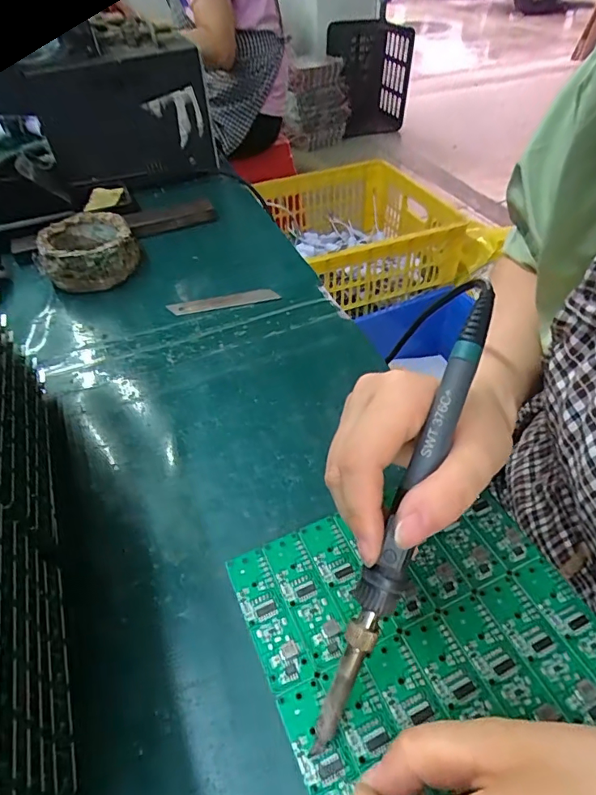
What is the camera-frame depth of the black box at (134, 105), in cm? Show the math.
Edge pixels: (44, 134), (206, 100)
Actual span across the view ≈ 19.1 cm
Apparent span = √((206 - 44)² + (134 - 100)²) = 166 px
Focal length ≈ 480 px
Distance = focal length × actual span / apparent span = 480 × 19.1 / 166 = 55.2 cm
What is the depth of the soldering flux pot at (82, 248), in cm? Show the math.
Edge pixels: (36, 252), (141, 252)
Actual span across the view ≈ 10.0 cm
Apparent span = 141 - 36 = 105 px
Distance = focal length × actual span / apparent span = 480 × 10.0 / 105 = 45.7 cm
